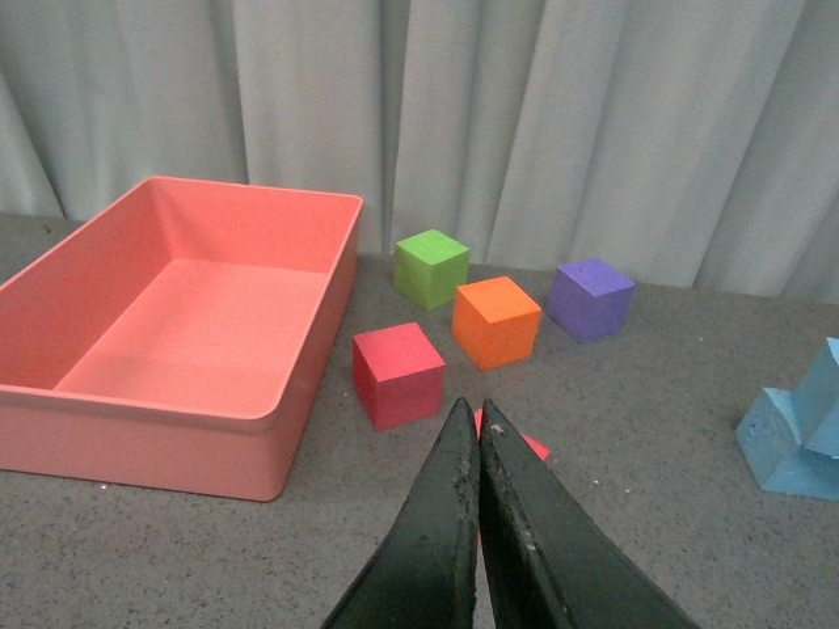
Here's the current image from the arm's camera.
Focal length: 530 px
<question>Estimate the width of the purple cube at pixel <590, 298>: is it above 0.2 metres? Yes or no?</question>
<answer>No</answer>
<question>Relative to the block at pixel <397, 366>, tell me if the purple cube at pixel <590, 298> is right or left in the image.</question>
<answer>Right</answer>
